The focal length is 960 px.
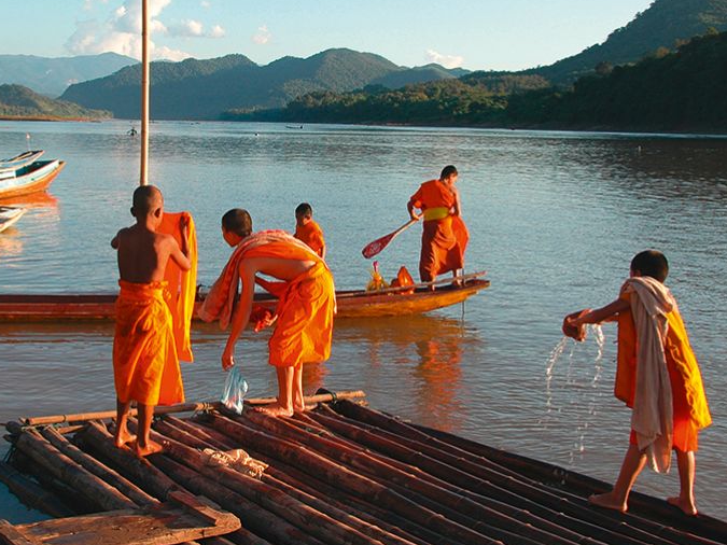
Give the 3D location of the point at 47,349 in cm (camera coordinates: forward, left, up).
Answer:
(1006, 337, -82)

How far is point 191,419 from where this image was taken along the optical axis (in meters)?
6.59

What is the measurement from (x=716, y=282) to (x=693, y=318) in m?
3.00

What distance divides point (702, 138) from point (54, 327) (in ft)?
218

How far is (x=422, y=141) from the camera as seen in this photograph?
239 feet

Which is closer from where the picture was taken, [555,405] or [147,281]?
[147,281]

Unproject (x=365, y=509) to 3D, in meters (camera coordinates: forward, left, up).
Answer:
(5.00, -0.01, -1.23)

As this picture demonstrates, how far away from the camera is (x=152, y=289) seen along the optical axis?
5435 millimetres

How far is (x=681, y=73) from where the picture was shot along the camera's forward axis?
80.9m

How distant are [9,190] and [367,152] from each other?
3342cm

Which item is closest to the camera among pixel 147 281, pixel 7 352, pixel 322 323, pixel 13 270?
pixel 147 281

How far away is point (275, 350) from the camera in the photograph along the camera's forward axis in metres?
6.21

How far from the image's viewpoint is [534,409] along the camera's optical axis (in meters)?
8.79

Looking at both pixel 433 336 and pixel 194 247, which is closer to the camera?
pixel 194 247

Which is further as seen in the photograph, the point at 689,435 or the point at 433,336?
the point at 433,336

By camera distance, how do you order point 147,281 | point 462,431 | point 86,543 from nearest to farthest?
point 86,543 → point 147,281 → point 462,431

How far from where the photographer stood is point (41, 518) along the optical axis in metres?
5.65

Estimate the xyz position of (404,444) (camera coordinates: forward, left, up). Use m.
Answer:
(6.02, -0.25, -1.07)

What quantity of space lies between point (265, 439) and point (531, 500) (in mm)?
1633

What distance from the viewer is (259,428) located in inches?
246

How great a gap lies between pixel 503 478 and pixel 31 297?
7482 mm

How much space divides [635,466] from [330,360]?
17.6 feet

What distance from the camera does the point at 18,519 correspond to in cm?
565
